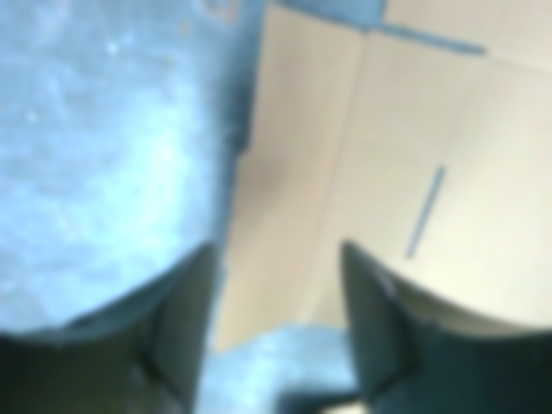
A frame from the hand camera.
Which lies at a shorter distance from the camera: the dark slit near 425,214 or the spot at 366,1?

The spot at 366,1.

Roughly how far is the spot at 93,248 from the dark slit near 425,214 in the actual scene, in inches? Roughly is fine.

8 inches.

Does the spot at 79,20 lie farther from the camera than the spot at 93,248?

No.

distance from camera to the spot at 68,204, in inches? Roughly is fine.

8 inches.

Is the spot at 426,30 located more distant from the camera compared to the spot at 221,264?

No.

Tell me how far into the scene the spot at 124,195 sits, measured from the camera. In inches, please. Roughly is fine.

8 inches.

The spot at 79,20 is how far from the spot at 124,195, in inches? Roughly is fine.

3 inches.

